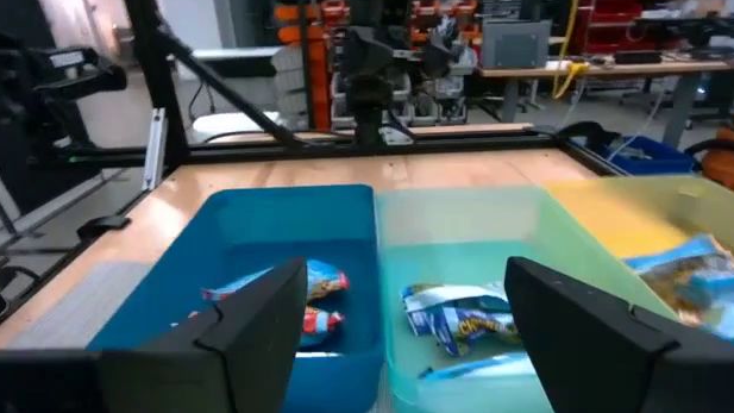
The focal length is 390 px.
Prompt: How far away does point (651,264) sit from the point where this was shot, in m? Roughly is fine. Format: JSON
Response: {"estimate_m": 0.35}

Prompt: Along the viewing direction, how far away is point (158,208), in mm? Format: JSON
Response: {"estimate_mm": 571}

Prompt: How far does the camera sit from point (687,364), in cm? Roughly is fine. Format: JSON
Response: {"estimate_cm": 5}

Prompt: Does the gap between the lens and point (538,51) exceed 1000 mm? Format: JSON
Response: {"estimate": true}

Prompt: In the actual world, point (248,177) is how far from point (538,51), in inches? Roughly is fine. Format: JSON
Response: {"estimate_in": 89}

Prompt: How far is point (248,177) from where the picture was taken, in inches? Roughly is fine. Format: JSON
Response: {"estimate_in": 26}

